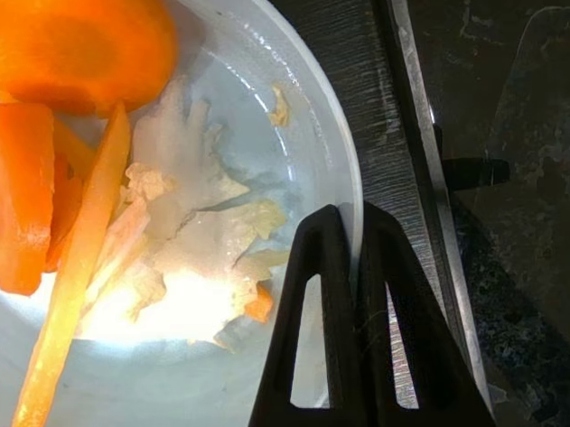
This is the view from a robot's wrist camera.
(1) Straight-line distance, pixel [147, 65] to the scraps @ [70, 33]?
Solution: distance from pixel [147, 65] to the scraps @ [70, 33] is roughly 18 millimeters
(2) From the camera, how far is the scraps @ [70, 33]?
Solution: From the lens, the scraps @ [70, 33] is about 137 millimeters away.
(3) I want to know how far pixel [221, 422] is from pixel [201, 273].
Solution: As the crow flies, pixel [221, 422] to pixel [201, 273] is 39 millimeters.
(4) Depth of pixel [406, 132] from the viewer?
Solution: Pixel [406, 132] lies at roughly 156 millimeters from the camera.
